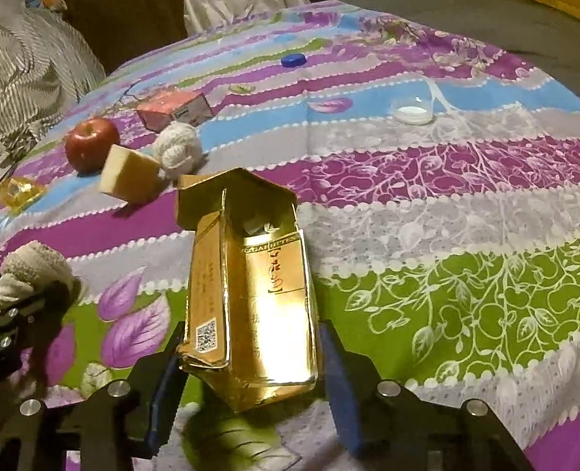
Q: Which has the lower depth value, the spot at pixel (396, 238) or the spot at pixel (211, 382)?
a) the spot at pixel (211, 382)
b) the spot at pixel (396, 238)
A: a
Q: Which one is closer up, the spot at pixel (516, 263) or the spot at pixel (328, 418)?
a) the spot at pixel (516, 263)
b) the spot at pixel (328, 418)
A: b
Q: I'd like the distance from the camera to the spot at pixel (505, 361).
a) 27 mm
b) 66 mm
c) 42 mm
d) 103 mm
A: d
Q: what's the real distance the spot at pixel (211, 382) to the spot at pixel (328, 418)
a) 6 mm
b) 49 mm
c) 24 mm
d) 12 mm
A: b
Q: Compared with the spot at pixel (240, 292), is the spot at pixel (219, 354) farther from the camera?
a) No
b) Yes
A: a
